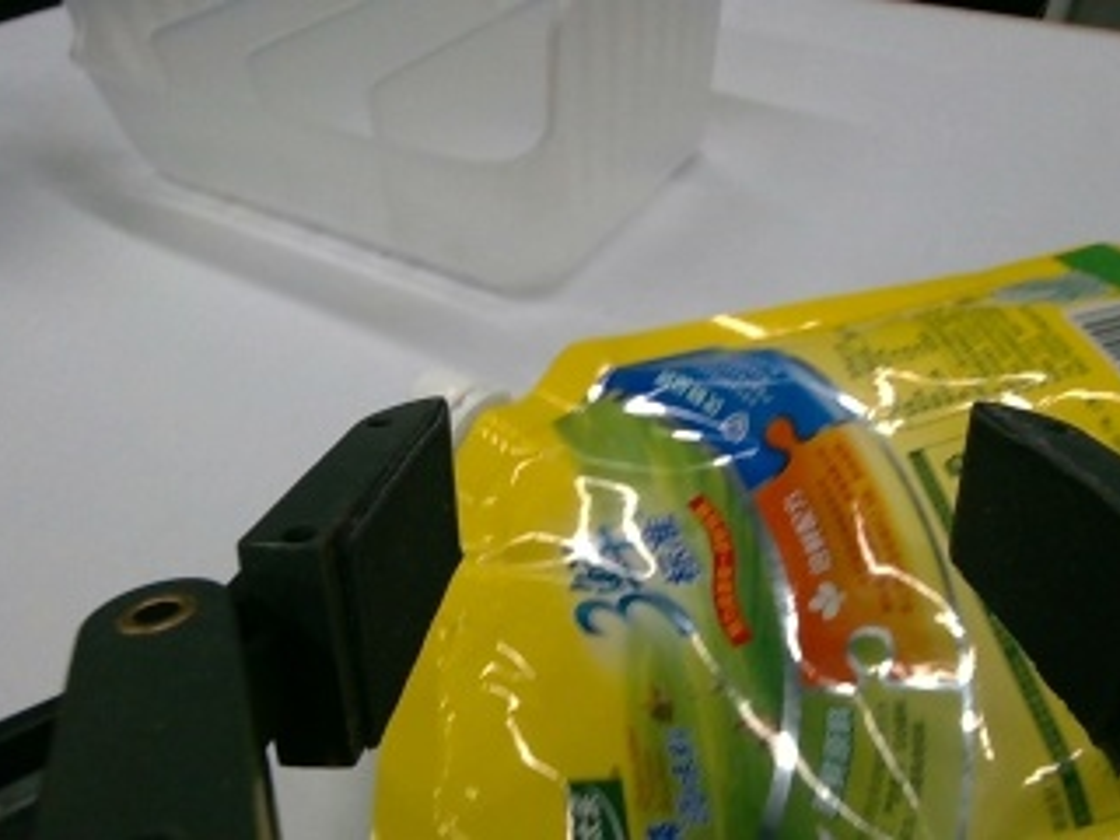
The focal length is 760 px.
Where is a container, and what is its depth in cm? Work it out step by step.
Location: (456, 131)
Opposite edges: (134, 145), (694, 145)
Apparent size = 694 - 134 = 560 px
Actual size ≈ 22.3 cm
Depth = focal length × actual size / apparent size = 760 × 22.3 / 560 = 30.3 cm
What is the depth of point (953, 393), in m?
0.165
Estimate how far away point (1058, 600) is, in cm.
8.0
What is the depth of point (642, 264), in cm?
26.6
